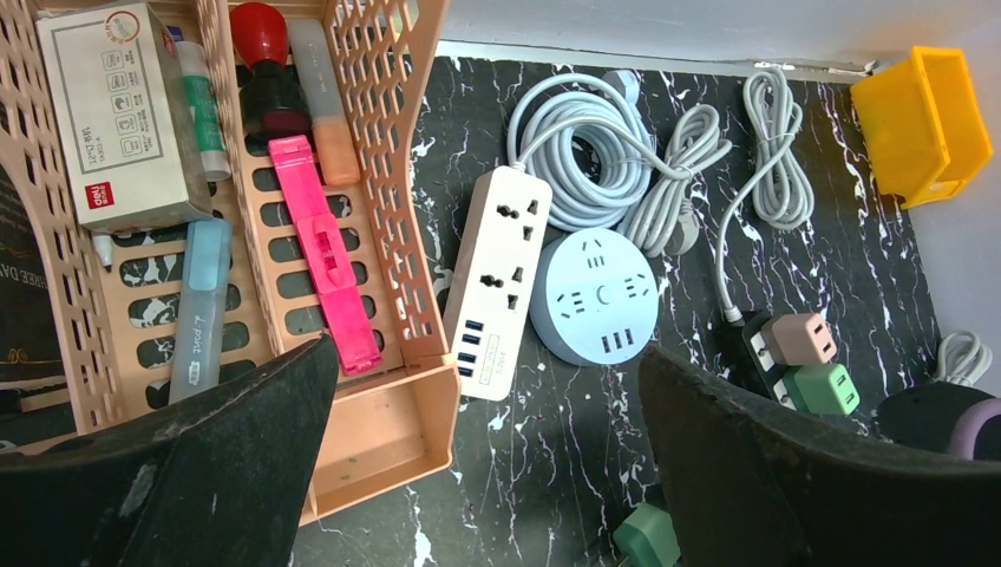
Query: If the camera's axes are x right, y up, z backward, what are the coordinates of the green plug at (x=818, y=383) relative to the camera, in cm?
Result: (28.3, -8.2, -43.8)
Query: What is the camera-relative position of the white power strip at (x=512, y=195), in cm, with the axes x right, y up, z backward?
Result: (1.5, 6.4, -35.5)
